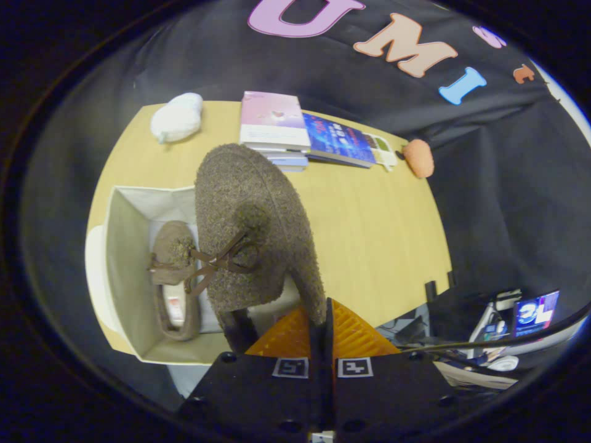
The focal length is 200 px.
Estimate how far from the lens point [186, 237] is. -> 32.5 cm
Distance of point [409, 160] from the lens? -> 72.3 cm
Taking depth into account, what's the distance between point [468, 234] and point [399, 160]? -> 84.3 cm
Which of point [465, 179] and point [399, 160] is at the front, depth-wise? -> Point [399, 160]
